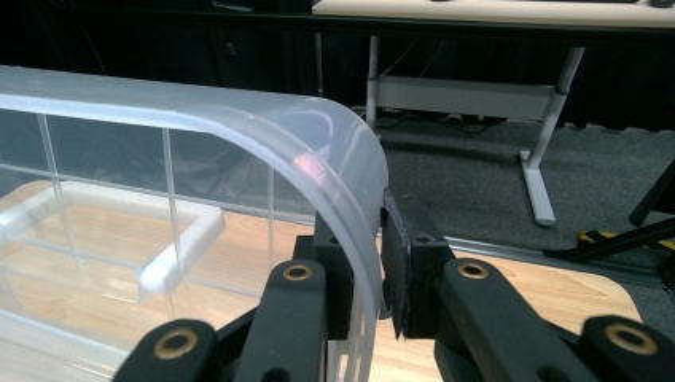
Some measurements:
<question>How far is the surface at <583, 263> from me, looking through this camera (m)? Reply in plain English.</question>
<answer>The surface at <583, 263> is at a depth of 1.165 meters.</answer>
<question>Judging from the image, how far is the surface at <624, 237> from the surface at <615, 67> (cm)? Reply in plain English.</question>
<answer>The segment joining the surface at <624, 237> and the surface at <615, 67> has a length of 105.7 centimeters.</answer>
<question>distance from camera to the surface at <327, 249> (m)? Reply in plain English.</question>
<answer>Seen from the camera, the surface at <327, 249> lies at a depth of 0.074 meters.</answer>
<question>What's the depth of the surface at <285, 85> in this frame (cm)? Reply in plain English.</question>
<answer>In this image, the depth of the surface at <285, 85> is roughly 208.3 centimeters.</answer>
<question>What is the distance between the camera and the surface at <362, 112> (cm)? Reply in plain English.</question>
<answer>Along the camera's viewing axis, the surface at <362, 112> is 204.0 centimeters out.</answer>
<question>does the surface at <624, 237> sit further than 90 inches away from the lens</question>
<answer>no</answer>
